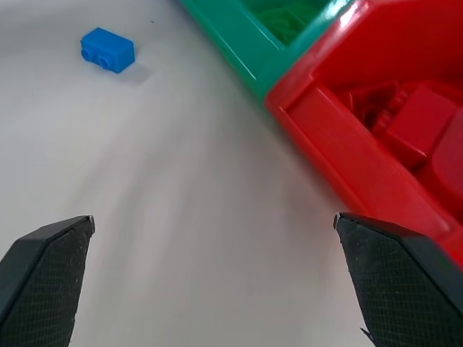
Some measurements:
Question: Measure the width of the blue block at <106, 49> from the image. Measure in millimetres. Digits only.
Answer: 23

Question: Actual length of the blue block at <106, 49>, please. Measure in millimetres. Digits only.
Answer: 36

Question: Find the depth of the blue block at <106, 49>. Measure in millimetres. Digits only.
Answer: 230

